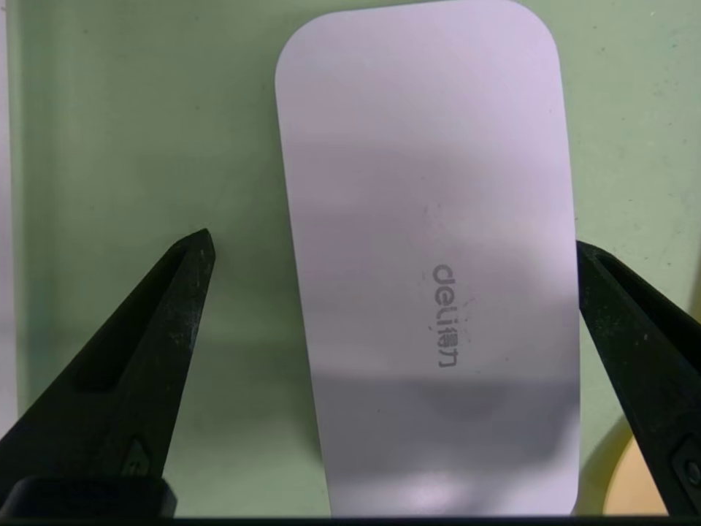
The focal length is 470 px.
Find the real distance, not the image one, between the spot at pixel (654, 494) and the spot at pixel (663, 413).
0.074 m
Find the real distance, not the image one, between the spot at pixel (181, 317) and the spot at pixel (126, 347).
0.017 m
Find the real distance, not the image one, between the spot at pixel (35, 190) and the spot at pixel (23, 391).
0.056 m
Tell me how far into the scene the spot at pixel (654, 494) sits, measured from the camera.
0.135 m
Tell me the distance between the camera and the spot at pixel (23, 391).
0.130 m
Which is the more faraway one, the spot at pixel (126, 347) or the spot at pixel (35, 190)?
the spot at pixel (35, 190)
